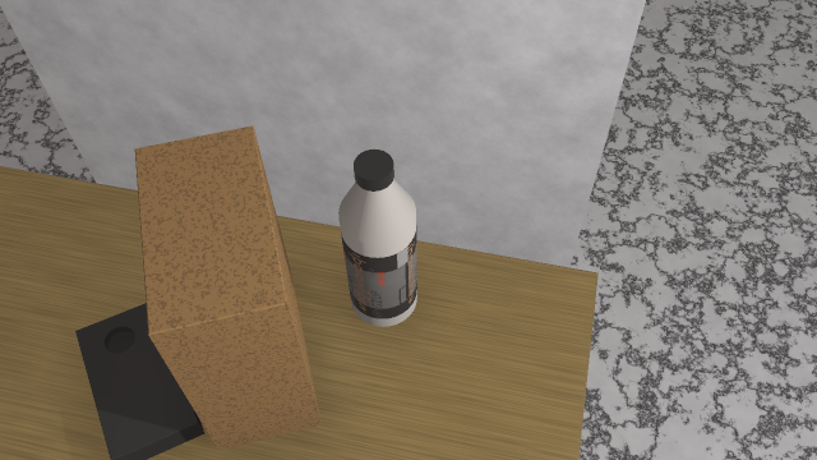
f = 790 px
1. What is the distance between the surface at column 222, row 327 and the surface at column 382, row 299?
About 20.4 centimetres.
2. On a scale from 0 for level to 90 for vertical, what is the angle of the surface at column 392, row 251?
About 90°.
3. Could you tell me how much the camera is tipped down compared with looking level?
About 55°.
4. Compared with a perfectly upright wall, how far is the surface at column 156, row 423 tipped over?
About 90°.
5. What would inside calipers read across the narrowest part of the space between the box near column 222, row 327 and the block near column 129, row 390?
About 1.0 centimetres.
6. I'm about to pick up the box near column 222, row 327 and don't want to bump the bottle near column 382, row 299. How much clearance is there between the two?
About 4.9 centimetres.
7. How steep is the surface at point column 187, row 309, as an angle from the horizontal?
About 0°.
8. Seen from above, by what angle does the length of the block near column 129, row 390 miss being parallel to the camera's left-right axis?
About 64°.
